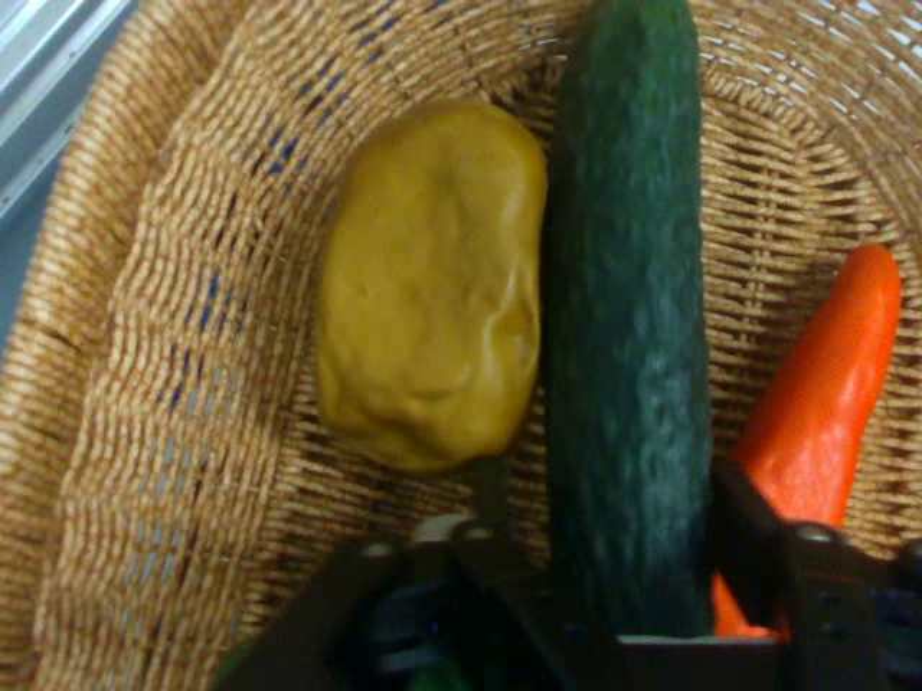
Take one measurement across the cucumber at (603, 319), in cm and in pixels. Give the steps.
Physical size ≈ 3.6 cm
Edge pixels: (543, 322), (703, 316)
Apparent size = √((703 - 543)² + (322 - 316)²) = 160 px
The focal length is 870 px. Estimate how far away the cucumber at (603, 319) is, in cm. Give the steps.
Distance from the camera = focal length × physical size / apparent size = 870 × 3.6 / 160 = 19.6 cm
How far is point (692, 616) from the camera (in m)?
0.17
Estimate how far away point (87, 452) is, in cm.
19.5
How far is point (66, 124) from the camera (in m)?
0.39
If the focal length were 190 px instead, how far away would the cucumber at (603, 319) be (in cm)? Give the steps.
Distance from the camera = focal length × physical size / apparent size = 190 × 3.6 / 160 = 4.3 cm
